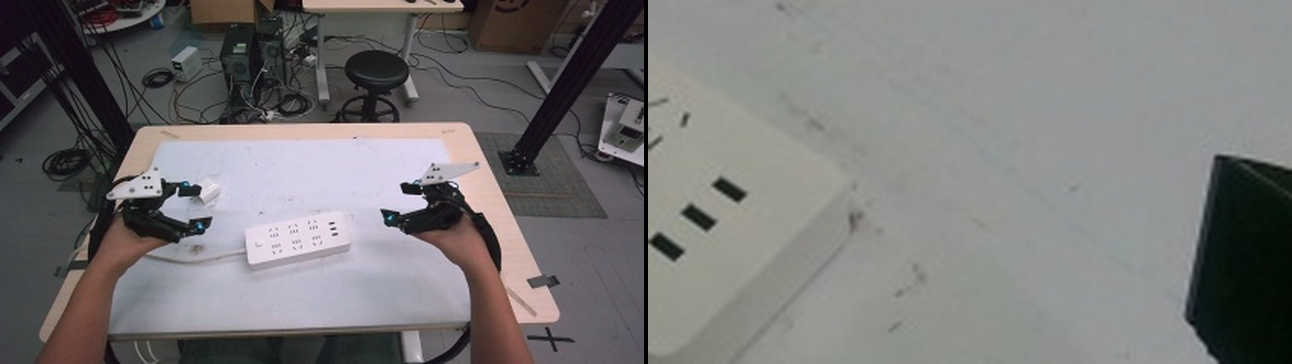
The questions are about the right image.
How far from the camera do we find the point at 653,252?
8.62 inches

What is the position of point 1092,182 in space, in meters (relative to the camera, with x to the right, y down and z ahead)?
(0.043, 0.001, 0.294)

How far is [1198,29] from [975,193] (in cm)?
13.6

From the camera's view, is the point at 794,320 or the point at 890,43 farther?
the point at 890,43

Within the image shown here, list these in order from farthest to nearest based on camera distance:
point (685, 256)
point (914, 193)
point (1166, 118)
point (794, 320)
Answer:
point (1166, 118) > point (914, 193) > point (794, 320) > point (685, 256)

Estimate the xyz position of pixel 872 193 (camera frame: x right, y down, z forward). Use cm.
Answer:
(-3.6, 0.4, 28.0)

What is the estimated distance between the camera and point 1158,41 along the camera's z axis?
349 mm

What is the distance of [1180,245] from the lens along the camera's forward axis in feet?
0.92

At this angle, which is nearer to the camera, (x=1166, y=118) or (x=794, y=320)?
(x=794, y=320)

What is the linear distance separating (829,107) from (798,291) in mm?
89

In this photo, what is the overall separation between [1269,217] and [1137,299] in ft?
0.54

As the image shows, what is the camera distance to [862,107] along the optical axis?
307 millimetres

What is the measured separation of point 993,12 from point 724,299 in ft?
0.64

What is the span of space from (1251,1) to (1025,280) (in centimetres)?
18.8

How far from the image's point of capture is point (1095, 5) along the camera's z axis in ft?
1.18

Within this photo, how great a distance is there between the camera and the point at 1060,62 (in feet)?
1.10

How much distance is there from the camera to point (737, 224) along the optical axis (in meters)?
0.23

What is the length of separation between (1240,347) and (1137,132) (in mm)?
211

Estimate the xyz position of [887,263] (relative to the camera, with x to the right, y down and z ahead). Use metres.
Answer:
(-0.029, 0.028, 0.261)

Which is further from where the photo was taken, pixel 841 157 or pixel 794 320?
pixel 841 157

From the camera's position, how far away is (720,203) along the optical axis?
0.766 ft

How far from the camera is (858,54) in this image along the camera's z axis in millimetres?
327

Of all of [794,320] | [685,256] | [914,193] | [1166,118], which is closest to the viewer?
[685,256]
